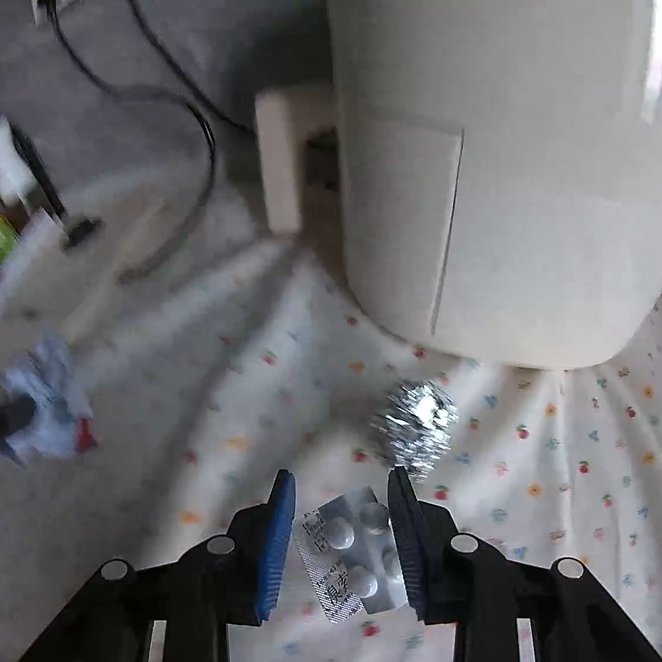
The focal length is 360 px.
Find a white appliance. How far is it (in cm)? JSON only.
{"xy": [537, 141], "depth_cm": 8.9}
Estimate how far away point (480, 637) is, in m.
0.049
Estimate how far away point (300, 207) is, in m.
0.237
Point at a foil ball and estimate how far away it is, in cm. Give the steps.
Pixel: (415, 420)
Edge pixels: (388, 463), (441, 389)
Size in pixels = √((441 - 388)² + (463 - 389)²) = 91 px
Real size ≈ 3.9 cm
Depth = focal length × real size / size in pixels = 360 × 3.9 / 91 = 15.4 cm
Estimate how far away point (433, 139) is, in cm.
10.5
